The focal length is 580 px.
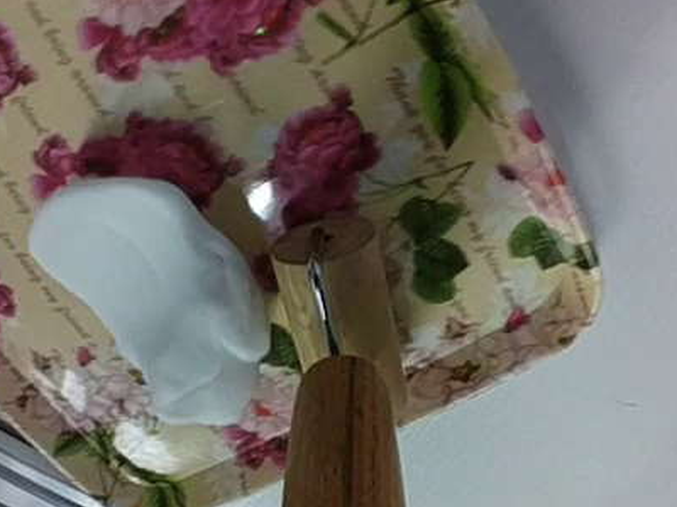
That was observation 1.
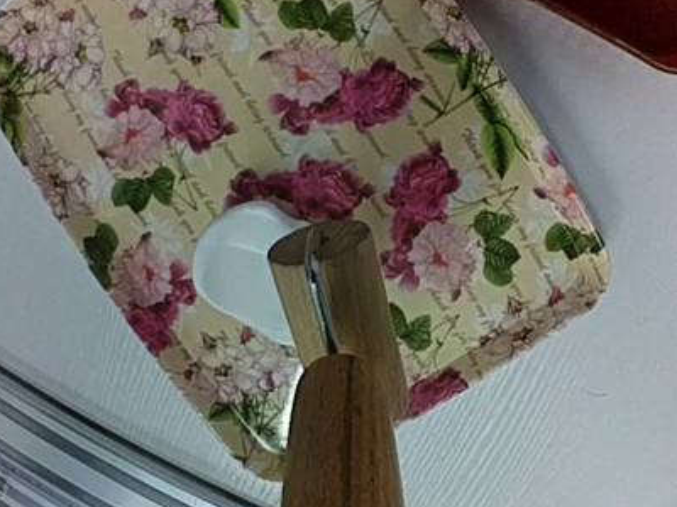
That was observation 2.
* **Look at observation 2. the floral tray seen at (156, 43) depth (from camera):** 26 centimeters
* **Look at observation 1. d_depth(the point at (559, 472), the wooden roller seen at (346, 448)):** 12 centimeters
